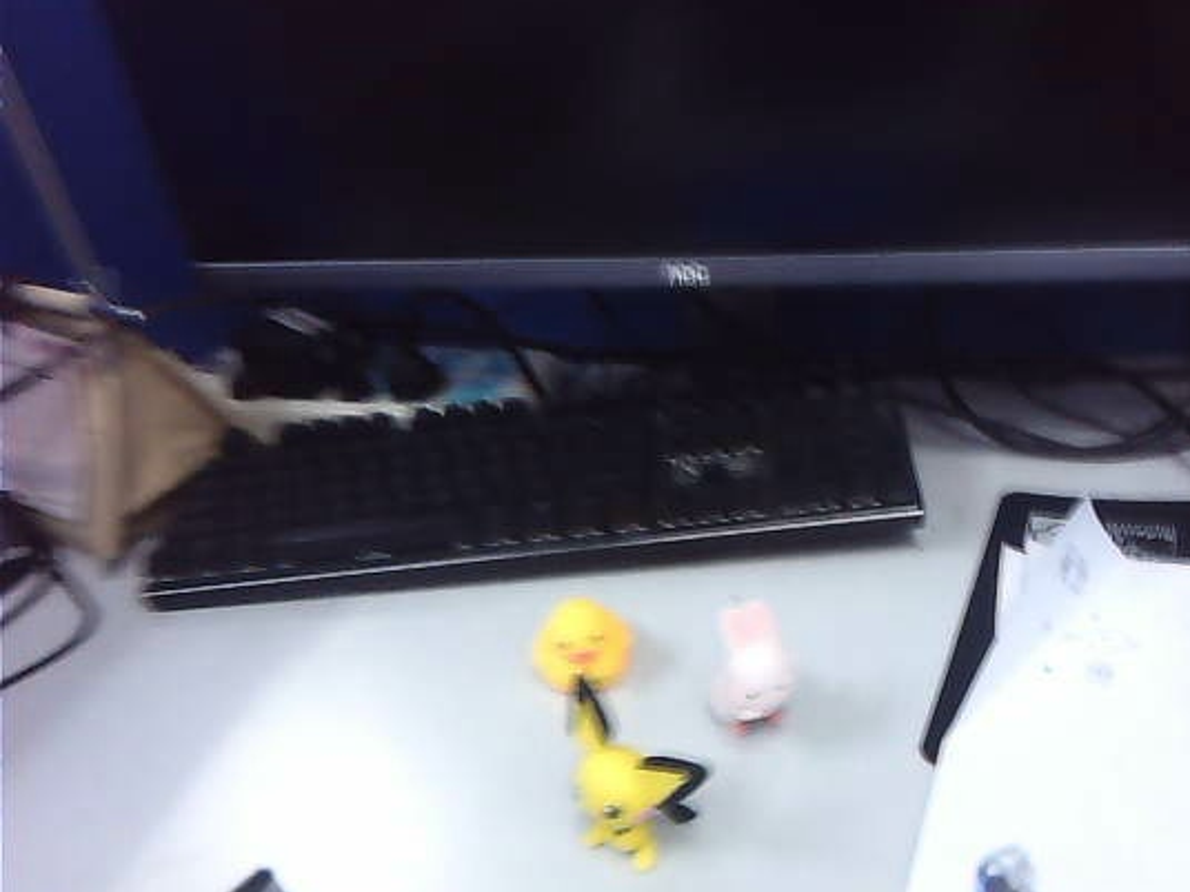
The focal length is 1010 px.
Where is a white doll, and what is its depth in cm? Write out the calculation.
Position in the image: (753, 666)
Edges: (723, 663), (794, 669)
Apparent size = √((794 - 723)² + (669 - 663)²) = 71 px
Real size ≈ 2.9 cm
Depth = focal length × real size / apparent size = 1010 × 2.9 / 71 = 41.3 cm
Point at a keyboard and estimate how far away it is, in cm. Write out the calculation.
Position in the image: (531, 489)
Edges: (167, 522), (910, 452)
Apparent size = √((910 - 167)² + (522 - 452)²) = 746 px
Real size ≈ 41.7 cm
Depth = focal length × real size / apparent size = 1010 × 41.7 / 746 = 56.5 cm
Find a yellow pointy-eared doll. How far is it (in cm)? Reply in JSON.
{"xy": [620, 793], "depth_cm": 36.7}
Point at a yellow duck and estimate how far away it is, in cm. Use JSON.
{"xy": [582, 642], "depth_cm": 45.5}
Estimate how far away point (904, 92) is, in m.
0.466
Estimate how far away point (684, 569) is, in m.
0.542
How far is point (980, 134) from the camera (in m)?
0.471
